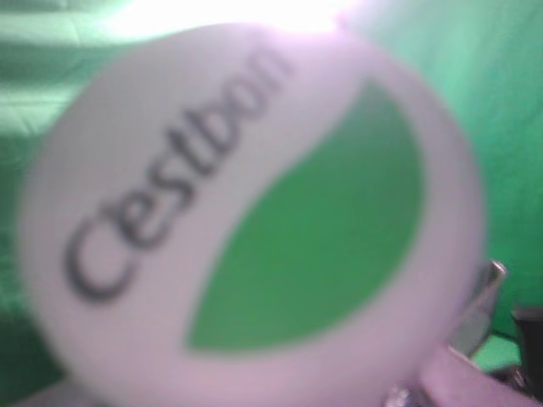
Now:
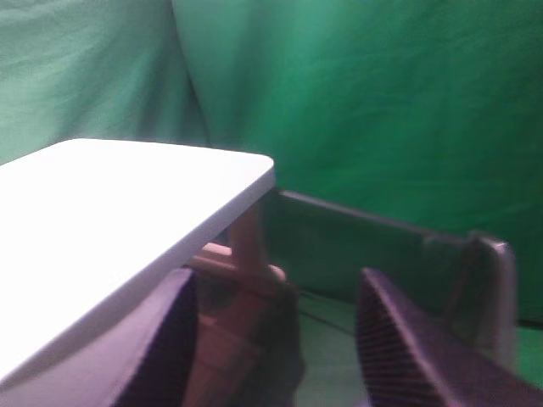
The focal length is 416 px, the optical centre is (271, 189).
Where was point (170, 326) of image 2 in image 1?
on the gripper
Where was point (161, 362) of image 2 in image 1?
on the gripper
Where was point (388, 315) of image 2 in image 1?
on the gripper
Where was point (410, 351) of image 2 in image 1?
on the gripper
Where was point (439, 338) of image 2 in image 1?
on the gripper
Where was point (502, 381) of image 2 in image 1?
on the gripper
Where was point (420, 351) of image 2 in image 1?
on the gripper
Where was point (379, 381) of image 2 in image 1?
on the gripper
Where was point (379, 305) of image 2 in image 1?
on the gripper
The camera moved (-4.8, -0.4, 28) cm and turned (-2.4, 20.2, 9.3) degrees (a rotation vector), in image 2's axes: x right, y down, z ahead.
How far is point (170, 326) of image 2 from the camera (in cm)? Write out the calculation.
Match in image 1: it moves with the camera, so can't triangulate
Depth by eye: about 8.9 cm
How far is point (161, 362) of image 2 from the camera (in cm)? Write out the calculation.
Match in image 1: it moves with the camera, so can't triangulate
Depth by eye: about 8.3 cm
